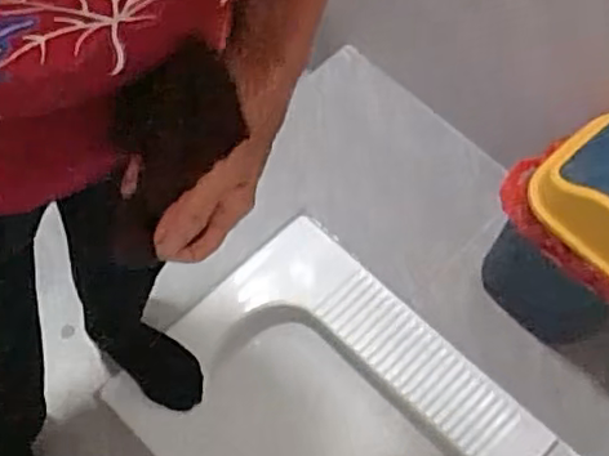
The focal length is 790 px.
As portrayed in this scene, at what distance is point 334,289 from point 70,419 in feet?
1.47

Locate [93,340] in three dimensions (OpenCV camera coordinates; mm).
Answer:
(-317, 170, 1154)

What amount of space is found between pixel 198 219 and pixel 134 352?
31.37 inches

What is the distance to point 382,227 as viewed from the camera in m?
1.31

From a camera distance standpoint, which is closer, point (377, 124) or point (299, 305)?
point (299, 305)

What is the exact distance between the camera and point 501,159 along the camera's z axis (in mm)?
1360

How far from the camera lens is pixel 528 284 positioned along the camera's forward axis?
1293 millimetres

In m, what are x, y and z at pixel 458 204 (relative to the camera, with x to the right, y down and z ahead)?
(0.242, -0.035, 1.337)

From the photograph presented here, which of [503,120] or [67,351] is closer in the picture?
[67,351]

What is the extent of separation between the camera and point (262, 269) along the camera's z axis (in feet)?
4.11

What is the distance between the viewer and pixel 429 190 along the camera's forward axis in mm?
1352

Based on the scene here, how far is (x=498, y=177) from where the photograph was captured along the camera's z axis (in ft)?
4.42

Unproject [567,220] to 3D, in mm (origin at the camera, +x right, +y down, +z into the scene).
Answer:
(309, -5, 1013)

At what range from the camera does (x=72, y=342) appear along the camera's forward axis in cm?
114.4

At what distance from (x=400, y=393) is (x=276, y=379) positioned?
0.619ft

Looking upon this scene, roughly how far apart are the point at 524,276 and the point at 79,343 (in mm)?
693

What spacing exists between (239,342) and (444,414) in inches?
12.57

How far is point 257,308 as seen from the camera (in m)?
1.23

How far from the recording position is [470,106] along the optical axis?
138.0 cm

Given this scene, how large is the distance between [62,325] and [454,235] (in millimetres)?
631
